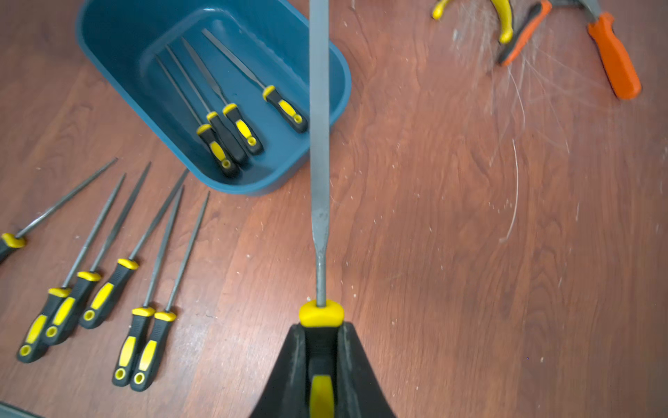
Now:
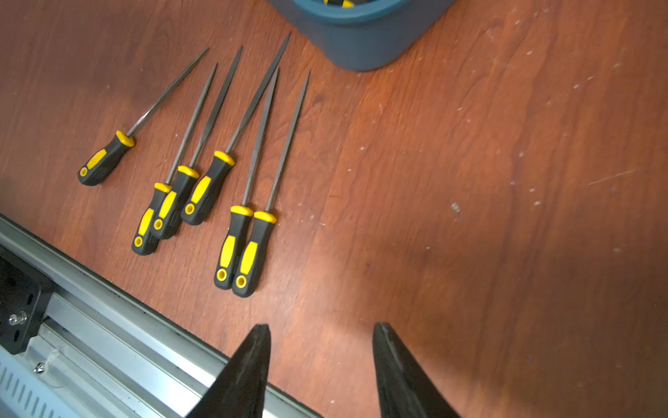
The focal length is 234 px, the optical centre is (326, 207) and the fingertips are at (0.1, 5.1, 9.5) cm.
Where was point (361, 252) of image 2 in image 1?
[245, 337]
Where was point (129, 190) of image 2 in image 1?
[15, 291]
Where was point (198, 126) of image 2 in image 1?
[102, 231]
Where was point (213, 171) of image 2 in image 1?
[115, 278]
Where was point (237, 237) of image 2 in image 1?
[138, 337]
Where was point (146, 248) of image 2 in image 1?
[34, 355]
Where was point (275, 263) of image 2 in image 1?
[173, 353]
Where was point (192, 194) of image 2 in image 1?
[93, 300]
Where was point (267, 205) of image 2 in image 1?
[168, 304]
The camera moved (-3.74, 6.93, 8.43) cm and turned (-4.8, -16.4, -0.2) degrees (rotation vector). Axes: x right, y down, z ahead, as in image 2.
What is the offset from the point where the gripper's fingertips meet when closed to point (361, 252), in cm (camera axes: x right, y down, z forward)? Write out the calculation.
Same point in image 1: (245, 337)
Lens distortion: small, but non-square pixels can throw off triangulation
Depth by eye ~ 17.4 cm
Right of the camera ~ 2.6 cm
Down from the camera ~ 3.1 cm
From the fingertips = (right, down, depth) - fingertips = (2.6, 3.1, 17.4) - (0.1, 5.1, 9.5) = (2.5, -2.0, 7.9) cm
If I closed now, would that point be between the fingertips? no
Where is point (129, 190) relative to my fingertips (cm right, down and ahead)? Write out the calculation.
Same point in image 1: (15, 291)
Lens distortion: small, but non-square pixels can throw off triangulation
Depth by eye ~ 22.7 cm
Right of the camera = (x - centre x) * depth / focal length = (129 - 326) * 22.7 / 234 = -19.1 cm
Down from the camera = (y - centre y) * depth / focal length = (190 - 207) * 22.7 / 234 = -1.6 cm
From the fingertips = (right, down, depth) - fingertips = (-19.1, -1.6, 22.7) - (0.1, 5.1, 9.5) = (-19.2, -6.7, 13.2) cm
If I closed now, would that point be between the fingertips? no
